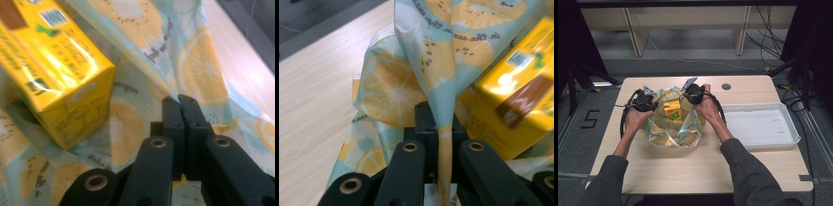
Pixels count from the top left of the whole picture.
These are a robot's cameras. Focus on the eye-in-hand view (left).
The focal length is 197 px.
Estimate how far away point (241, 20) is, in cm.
156.7
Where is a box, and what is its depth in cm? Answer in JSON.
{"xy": [45, 58], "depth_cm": 9.1}
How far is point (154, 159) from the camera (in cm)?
6.1
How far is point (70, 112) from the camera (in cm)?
10.8
